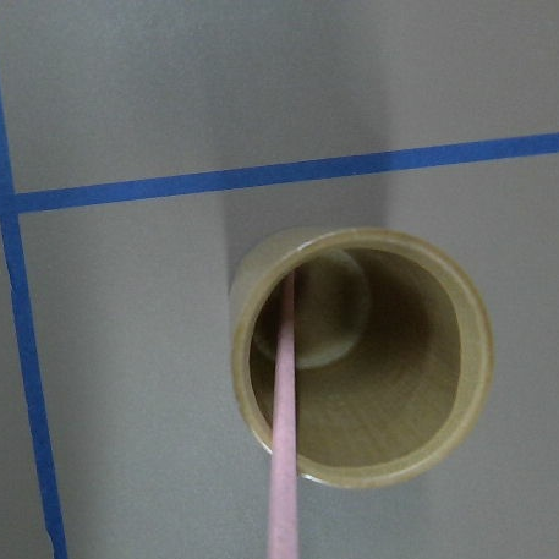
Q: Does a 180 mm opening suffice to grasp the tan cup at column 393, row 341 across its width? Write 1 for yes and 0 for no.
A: 1
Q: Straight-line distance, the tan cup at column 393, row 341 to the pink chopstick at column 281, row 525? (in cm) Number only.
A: 12.8
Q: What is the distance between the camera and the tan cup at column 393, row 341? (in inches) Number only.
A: 9.9
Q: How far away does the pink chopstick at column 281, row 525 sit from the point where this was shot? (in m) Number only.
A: 0.144
